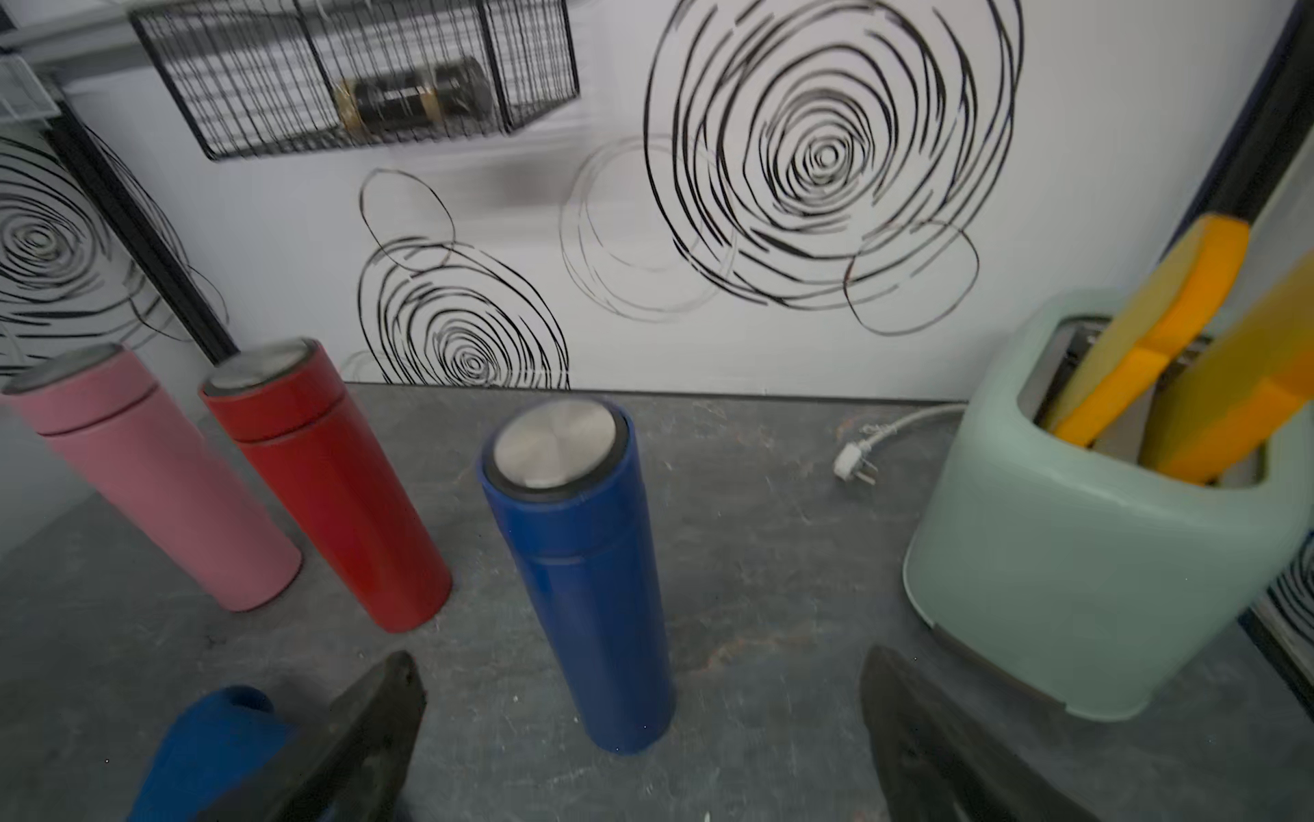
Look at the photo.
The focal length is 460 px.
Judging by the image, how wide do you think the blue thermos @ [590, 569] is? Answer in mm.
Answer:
roughly 57 millimeters
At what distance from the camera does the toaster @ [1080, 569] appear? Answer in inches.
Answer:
roughly 8.9 inches
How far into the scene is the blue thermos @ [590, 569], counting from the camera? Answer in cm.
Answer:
roughly 18.4 centimeters
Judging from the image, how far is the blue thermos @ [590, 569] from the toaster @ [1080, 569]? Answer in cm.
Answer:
roughly 24.0 centimeters
